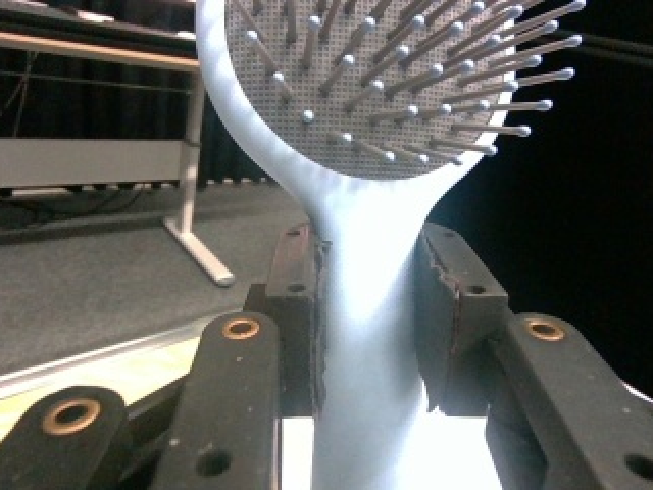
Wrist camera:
Straight-line distance, the spot at (119, 213) to the handle located at (366, 307)? Answer in centimeters. Digits only.
Answer:
200.0
What's the distance to the handle located at (366, 307) from the camera position? Answer in centimeters. Digits only.
Answer:
9.2
So how much further back is the spot at (147, 166) than the spot at (637, 50), then? Answer in centimeters. Digits only.
Answer:
67.4
Say whether the spot at (1, 411) is located less than 10 cm from the camera that shot this.
Answer:
no
